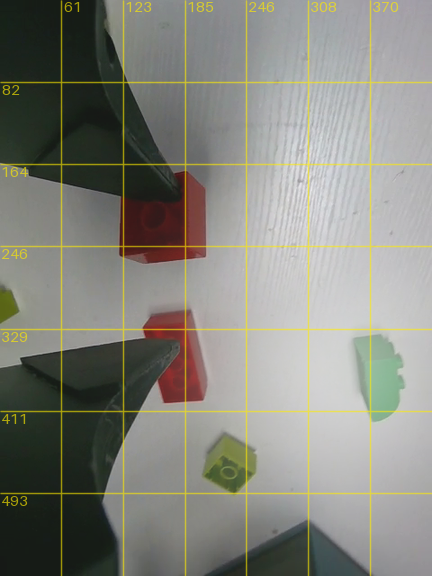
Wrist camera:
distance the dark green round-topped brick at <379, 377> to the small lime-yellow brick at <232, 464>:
0.134 m
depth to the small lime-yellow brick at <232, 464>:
0.277 m
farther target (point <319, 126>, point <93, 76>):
Point <319, 126>
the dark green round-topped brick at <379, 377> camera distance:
0.224 m
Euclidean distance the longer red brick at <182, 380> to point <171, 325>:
0.044 m
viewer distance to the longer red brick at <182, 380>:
0.255 m
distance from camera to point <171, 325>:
0.241 m
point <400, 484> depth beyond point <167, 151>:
0.060 m
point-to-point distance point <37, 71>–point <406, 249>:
0.227 m
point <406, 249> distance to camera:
0.226 m
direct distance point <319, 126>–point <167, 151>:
0.094 m
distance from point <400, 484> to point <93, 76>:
0.350 m
